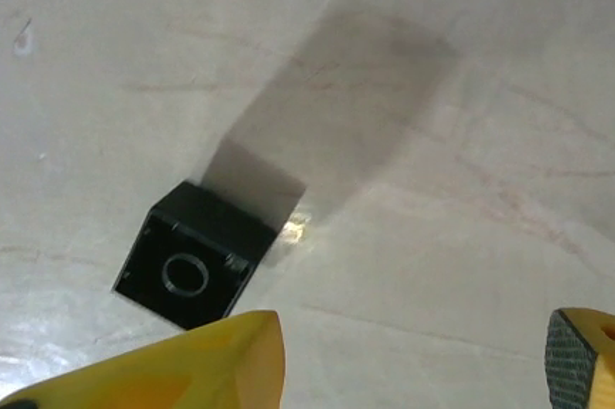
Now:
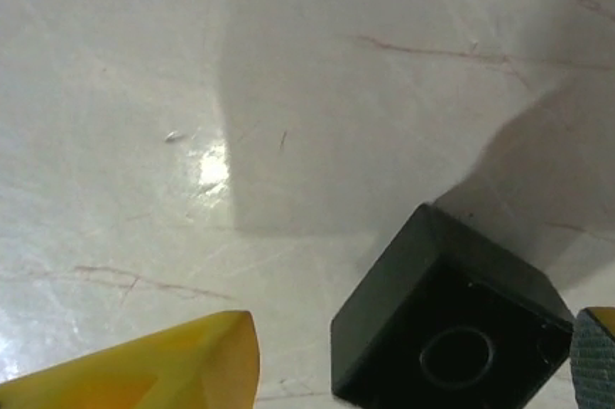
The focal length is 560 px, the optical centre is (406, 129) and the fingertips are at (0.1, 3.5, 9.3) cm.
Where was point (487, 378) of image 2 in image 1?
[205, 291]
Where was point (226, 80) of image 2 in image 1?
[55, 118]
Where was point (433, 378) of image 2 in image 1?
[173, 291]
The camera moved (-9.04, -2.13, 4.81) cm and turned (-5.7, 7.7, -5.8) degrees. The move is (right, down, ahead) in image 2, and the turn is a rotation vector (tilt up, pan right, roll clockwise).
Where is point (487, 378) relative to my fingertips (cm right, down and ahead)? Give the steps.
In image 1: (205, 291)
Lens distortion: small
Without the rotation = (205, 291) rotated by (5.7, -7.7, 5.8) degrees = (107, 215)
Disparity in x = 107 - 487 = -380 px
Pixels from centre = 107 - 406 = -299 px
Depth = (focal length * move right - pixels from centre * move ahead) / disparity = (560 * (-9.04) - (-299) * 4.81) / (-380) = (-5062.4 - (-1438.19)) / (-380) = -3624.21 / (-380) = 9.5 cm
Right of the camera = (x - centre x) * depth / focal length = (487 - 406) * 9.5 / 560 = 1.4 cm
Down from the camera = (y - centre y) * depth / focal length = (378 - 129) * 9.5 / 560 = 4.2 cm
From the fingertips = (right, down, depth) - fingertips = (1.4, 4.2, 9.5) - (0.1, 3.5, 9.3) = (1.3, 0.7, 0.2) cm
Would the fingertips close on that exact spot? yes
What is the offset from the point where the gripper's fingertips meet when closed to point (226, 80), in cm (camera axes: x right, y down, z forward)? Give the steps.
In image 1: (55, 118)
Lens distortion: small
Without the rotation = (55, 118) rotated by (5.7, -7.7, 5.8) degrees = (-58, 14)
Disparity in x = -58 - 226 = -284 px
Pixels from centre = -58 - 406 = -464 px
Depth = (focal length * move right - pixels from centre * move ahead) / disparity = (560 * (-9.04) - (-464) * 4.81) / (-284) = (-5062.4 - (-2231.84)) / (-284) = -2830.56 / (-284) = 10.0 cm
Right of the camera = (x - centre x) * depth / focal length = (226 - 406) * 10.0 / 560 = -3.2 cm
Down from the camera = (y - centre y) * depth / focal length = (80 - 129) * 10.0 / 560 = -0.9 cm
From the fingertips = (right, down, depth) - fingertips = (-3.2, -0.9, 10.0) - (0.1, 3.5, 9.3) = (-3.3, -4.4, 0.7) cm
Would the fingertips close on that exact spot? no
